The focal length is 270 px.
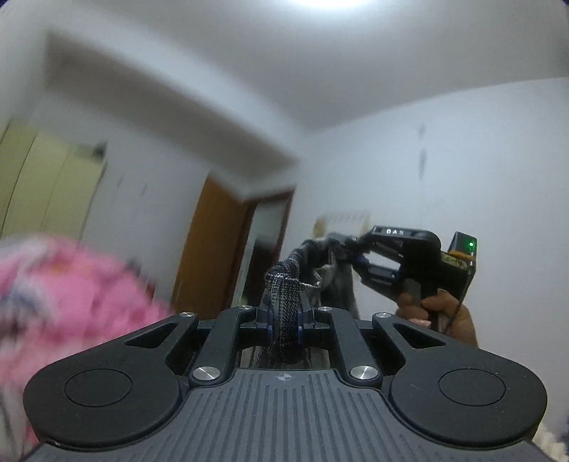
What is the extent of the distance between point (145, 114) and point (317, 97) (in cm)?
164.8

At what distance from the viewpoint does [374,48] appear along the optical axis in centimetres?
143.9

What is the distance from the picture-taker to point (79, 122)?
1.736 metres

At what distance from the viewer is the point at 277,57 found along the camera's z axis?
1.760 meters

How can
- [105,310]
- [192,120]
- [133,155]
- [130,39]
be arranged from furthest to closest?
1. [192,120]
2. [133,155]
3. [130,39]
4. [105,310]

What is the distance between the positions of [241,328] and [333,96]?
2.328m

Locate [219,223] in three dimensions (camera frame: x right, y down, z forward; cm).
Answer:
(-64.1, -10.2, 252.2)

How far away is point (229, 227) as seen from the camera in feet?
8.658

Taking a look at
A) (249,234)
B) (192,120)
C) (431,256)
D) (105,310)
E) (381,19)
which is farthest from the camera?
(249,234)

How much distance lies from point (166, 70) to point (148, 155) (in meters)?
0.875

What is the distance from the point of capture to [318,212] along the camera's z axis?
210.3 cm

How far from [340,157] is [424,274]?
2.000 m

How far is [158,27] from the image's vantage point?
4.875 feet

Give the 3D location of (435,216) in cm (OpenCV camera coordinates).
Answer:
(86.4, -10.0, 136.7)

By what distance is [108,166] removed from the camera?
78.25 inches

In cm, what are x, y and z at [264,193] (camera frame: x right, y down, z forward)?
(-22.0, -42.5, 277.8)

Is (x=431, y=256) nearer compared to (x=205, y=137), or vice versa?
(x=431, y=256)

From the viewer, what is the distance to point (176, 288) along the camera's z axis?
213.4cm

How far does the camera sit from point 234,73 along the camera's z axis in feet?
6.588

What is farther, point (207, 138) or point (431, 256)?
point (207, 138)

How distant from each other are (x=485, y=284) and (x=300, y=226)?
1483mm

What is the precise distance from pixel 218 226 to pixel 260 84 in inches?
54.62

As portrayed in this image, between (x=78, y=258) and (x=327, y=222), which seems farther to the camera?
(x=327, y=222)
